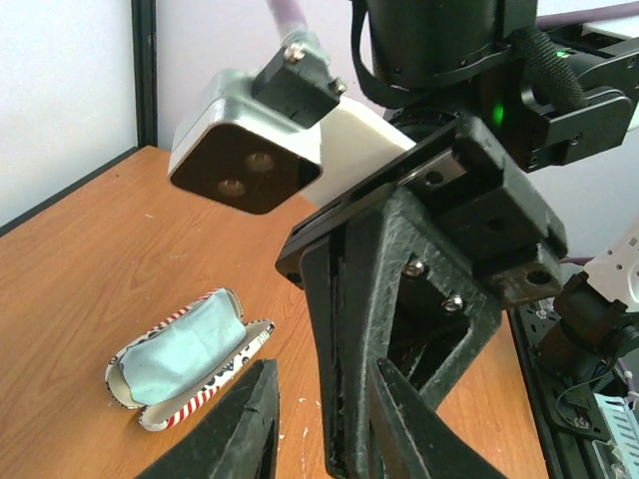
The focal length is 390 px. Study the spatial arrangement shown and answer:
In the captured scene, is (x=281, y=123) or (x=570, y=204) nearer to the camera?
(x=281, y=123)

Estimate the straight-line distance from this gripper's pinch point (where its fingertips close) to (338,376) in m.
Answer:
0.02

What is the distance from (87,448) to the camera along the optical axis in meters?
0.33

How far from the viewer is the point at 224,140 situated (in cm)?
11.8

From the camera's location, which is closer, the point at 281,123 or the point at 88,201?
the point at 281,123

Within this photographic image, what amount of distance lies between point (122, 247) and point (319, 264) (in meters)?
0.47

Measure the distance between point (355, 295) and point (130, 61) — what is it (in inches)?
30.77

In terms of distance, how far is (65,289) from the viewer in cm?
45.9

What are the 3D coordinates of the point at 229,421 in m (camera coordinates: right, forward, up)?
(-0.014, 0.063, -0.030)

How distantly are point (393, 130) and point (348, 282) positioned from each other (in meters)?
0.06

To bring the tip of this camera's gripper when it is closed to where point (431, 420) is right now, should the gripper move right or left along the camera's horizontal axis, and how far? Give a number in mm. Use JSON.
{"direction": "right", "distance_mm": 17}

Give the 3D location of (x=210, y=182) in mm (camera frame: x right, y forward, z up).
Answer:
(-36, 133, 20)

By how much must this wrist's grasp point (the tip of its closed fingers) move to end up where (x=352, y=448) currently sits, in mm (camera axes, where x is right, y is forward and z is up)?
(8, 7, -20)

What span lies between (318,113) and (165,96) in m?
0.77

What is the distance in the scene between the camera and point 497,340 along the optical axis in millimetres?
549

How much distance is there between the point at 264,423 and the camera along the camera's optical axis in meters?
0.08

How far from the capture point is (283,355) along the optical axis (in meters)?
0.45

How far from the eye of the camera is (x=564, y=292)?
47.0cm

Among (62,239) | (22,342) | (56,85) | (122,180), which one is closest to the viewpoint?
(22,342)

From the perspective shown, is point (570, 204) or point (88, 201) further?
point (570, 204)

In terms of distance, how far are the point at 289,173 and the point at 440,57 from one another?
0.297 feet

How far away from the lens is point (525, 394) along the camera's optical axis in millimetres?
483

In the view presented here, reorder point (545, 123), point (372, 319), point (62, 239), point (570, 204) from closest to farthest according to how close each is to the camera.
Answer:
point (372, 319)
point (545, 123)
point (62, 239)
point (570, 204)

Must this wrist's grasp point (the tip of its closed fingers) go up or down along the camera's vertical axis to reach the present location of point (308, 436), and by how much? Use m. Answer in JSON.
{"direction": "down", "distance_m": 0.158}

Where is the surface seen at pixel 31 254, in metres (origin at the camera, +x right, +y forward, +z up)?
(-0.361, 0.490, -0.018)

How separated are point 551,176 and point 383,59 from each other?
25.68 inches

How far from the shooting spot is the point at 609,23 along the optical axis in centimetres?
22.0
